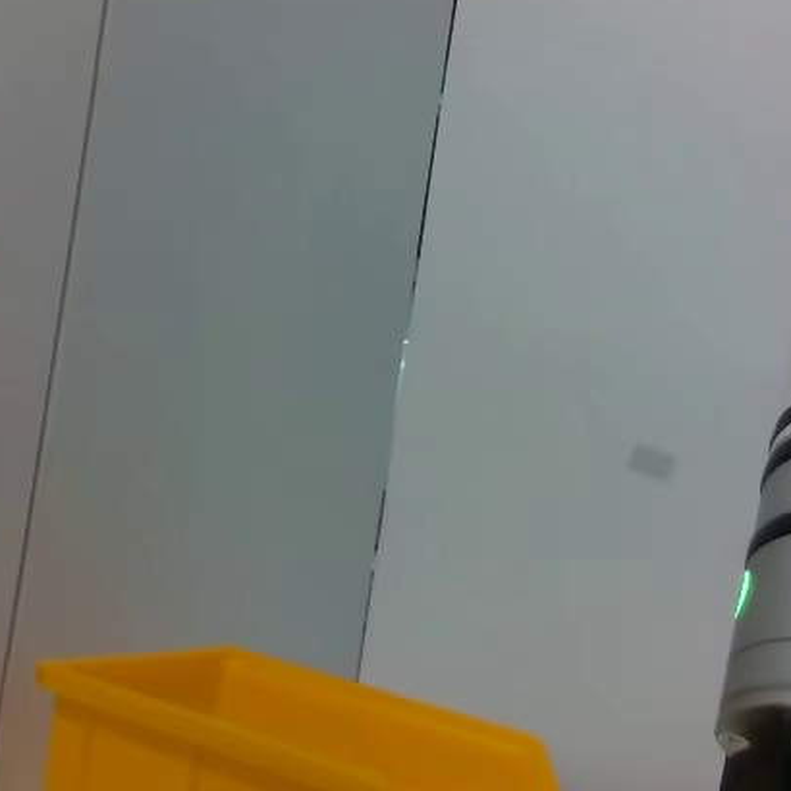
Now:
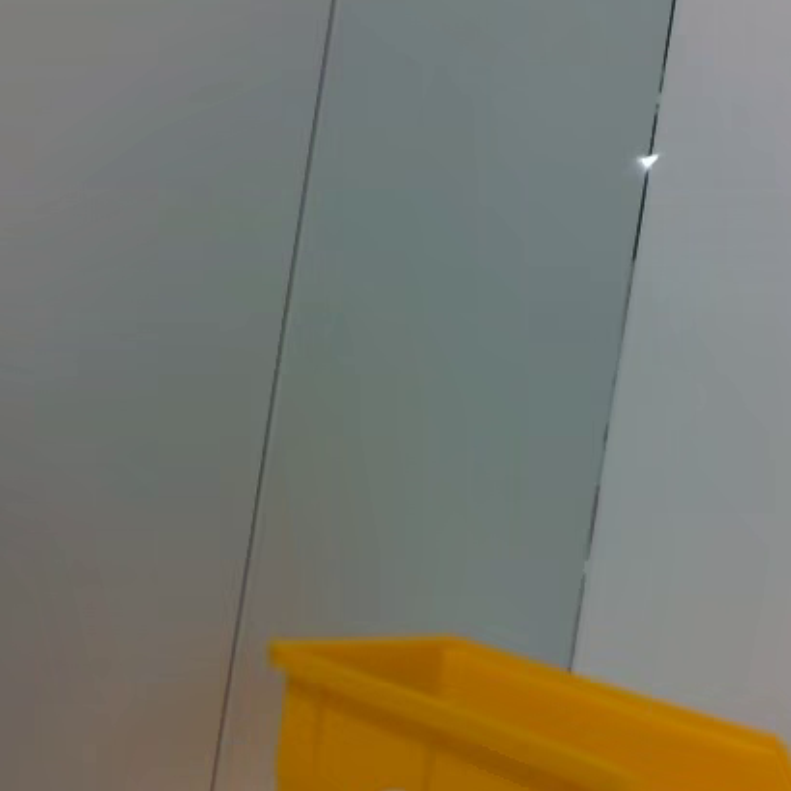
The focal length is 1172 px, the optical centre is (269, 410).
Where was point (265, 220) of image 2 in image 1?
[34, 223]
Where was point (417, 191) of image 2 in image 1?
[198, 196]
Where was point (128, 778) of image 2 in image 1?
out of view
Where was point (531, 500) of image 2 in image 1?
[318, 503]
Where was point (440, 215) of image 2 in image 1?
[222, 220]
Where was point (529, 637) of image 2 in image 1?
[317, 638]
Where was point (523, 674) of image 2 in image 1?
[299, 680]
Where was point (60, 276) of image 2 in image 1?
out of view
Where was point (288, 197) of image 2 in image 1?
[59, 199]
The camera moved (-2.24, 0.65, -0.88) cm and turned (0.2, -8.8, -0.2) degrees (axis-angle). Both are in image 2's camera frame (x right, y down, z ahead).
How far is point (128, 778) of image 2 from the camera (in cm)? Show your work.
Match in image 1: out of view, so can't triangulate
Estimated depth ≈ 57.0 cm
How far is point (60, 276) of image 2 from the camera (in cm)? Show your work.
Match in image 1: out of view, so can't triangulate
Estimated depth ≈ 50.5 cm
